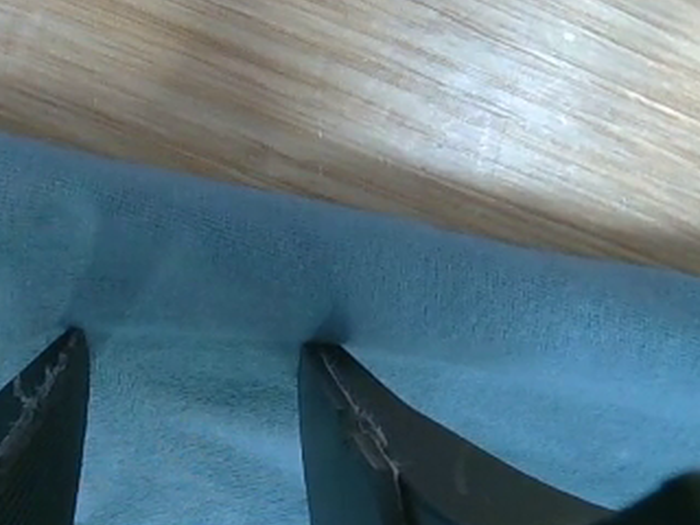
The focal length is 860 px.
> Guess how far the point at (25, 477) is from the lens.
About 9.1 cm
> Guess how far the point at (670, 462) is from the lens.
About 17.4 cm
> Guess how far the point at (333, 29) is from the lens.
About 12.5 cm
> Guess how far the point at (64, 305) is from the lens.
About 13.6 cm
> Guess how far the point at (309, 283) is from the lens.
About 14.1 cm
